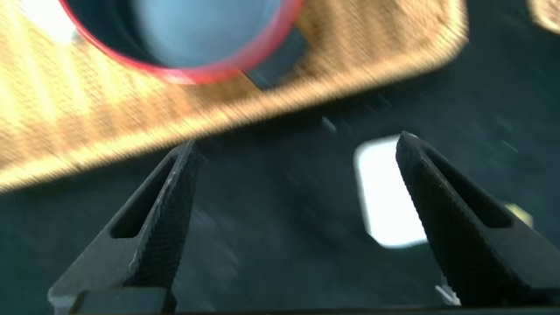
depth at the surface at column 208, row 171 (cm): 25.1
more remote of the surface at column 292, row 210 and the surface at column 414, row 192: surface at column 292, row 210
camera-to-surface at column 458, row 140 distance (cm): 25.1
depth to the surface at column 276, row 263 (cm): 26.0
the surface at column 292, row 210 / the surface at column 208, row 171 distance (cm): 8.3
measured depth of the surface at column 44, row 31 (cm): 23.2
